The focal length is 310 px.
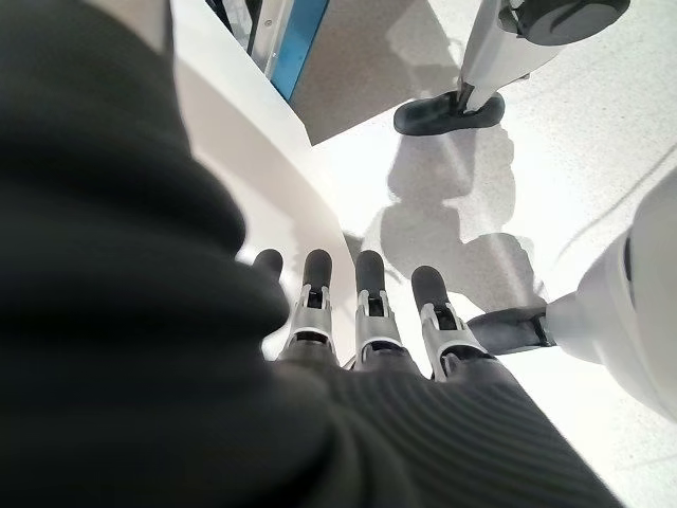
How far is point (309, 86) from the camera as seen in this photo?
605 millimetres

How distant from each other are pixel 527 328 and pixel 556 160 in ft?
0.868

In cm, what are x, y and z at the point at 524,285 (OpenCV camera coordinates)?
(31.6, 3.8, 46.4)

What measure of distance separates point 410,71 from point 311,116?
0.638 ft

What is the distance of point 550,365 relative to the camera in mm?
442

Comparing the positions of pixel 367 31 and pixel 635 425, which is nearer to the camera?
pixel 635 425

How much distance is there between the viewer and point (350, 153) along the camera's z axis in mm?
563

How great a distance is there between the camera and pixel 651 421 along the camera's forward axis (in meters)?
0.400

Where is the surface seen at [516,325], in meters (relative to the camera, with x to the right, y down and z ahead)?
(0.289, 0.093, 0.441)

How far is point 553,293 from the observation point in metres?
0.453

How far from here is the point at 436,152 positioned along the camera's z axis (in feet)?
1.730

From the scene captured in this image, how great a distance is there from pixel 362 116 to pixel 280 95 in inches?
7.18

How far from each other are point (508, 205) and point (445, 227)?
0.097 metres

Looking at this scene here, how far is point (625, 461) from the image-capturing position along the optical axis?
40.0 cm

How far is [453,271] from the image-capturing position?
49.3 cm

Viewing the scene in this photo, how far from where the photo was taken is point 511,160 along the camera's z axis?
0.495 meters

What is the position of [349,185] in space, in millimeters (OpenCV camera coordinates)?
(67, -131, 554)

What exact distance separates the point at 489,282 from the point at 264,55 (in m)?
0.449

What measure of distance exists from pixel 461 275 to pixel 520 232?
0.357 feet
